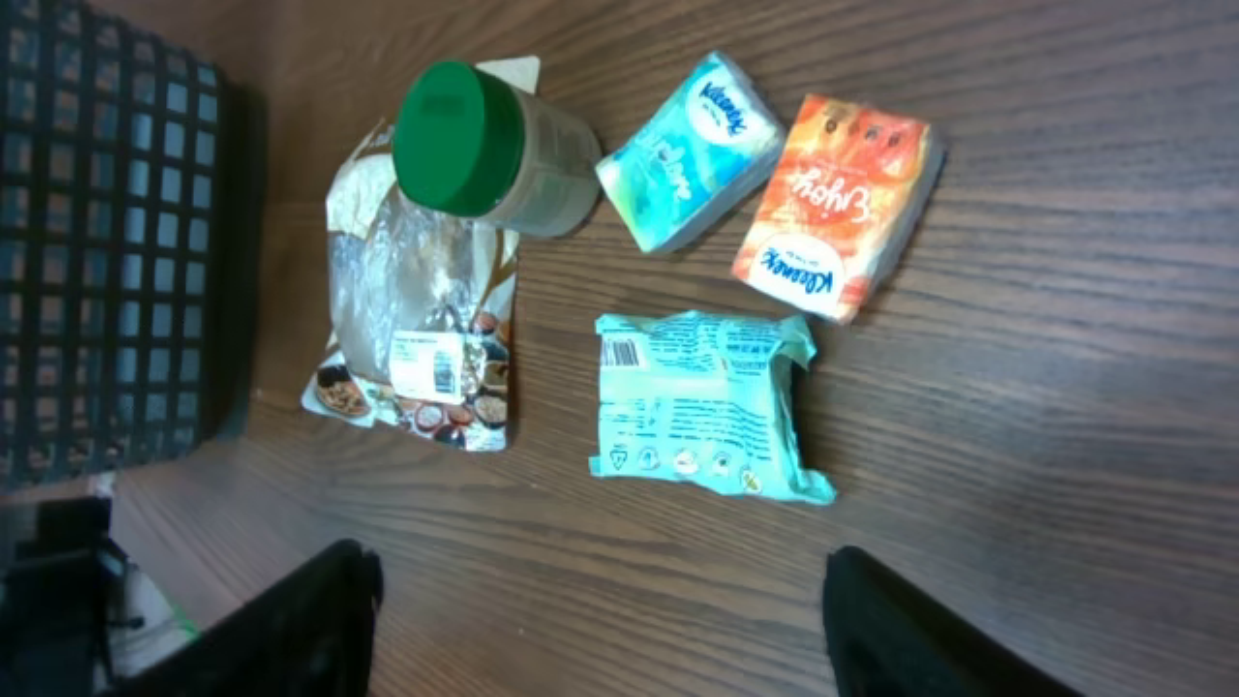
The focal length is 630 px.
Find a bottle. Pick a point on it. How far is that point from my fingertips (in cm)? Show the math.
Where the fingertips would meet: pixel (613, 576), depth ≈ 9.5 cm
Bottle: pixel (496, 155), depth ≈ 26.4 cm
Forward = object depth - fingertip depth = 26.4 - 9.5 = 16.9 cm
Right of the fingertips ≈ -4.9 cm
Down from the fingertips ≈ -11.5 cm
Total distance = √(forward² + right² + down²) = √(16.9² + (-4.9)² + (-11.5)²) = 21.0 cm
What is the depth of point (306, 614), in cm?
7.3
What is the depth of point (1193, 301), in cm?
18.6
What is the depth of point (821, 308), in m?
0.23
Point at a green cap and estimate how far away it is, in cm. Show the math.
Location: (457, 142)
Opposite edges: (435, 209), (481, 72)
Size in pixels = √((481 - 435)² + (209 - 72)²) = 145 px
Physical size ≈ 6.1 cm
Depth = focal length · physical size / size in pixels = 630 · 6.1 / 145 = 26.5 cm
